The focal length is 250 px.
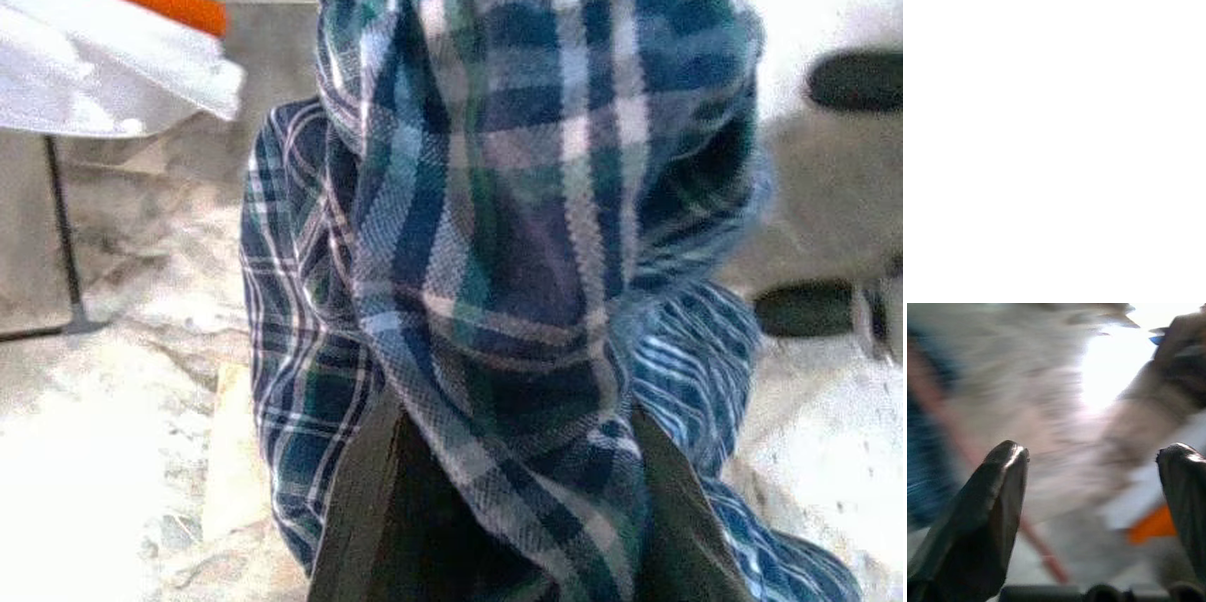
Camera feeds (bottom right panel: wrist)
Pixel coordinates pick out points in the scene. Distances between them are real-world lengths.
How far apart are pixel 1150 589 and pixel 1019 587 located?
2.9 cm

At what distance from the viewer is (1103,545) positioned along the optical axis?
0.97m

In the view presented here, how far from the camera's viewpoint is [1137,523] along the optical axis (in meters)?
0.91

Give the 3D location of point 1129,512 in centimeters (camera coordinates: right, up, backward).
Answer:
(26.9, -22.3, -93.2)

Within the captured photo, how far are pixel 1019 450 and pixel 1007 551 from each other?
1.38 inches

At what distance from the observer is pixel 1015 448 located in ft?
0.31

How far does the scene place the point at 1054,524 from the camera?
953 millimetres

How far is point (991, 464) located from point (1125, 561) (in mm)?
1009

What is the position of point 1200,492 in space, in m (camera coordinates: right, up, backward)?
(0.041, -0.011, -0.069)

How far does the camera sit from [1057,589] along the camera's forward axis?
55mm

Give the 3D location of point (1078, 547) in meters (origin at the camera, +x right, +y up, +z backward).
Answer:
(0.081, -0.347, -0.933)

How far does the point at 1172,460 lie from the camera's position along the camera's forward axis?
0.09m

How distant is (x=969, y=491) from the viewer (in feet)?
0.22

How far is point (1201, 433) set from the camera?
913 millimetres

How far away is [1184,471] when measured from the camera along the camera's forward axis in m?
0.08

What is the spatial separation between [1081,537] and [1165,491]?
35.95 inches

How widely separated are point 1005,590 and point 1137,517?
0.92m
